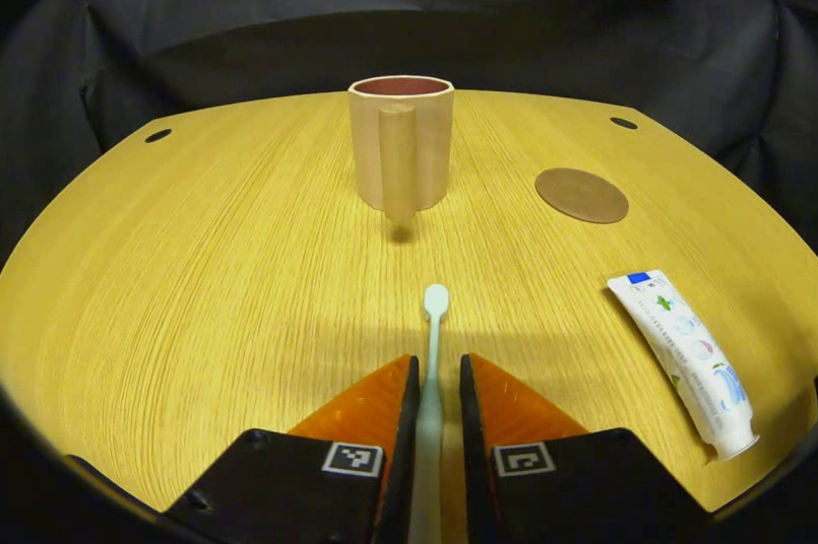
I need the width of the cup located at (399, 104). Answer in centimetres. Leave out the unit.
6.6
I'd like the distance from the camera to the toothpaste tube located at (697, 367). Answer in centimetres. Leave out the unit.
12.0
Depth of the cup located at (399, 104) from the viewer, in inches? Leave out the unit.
6.9
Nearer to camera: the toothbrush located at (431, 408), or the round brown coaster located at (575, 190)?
toothbrush
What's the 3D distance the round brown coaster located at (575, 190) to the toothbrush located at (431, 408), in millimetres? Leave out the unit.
242
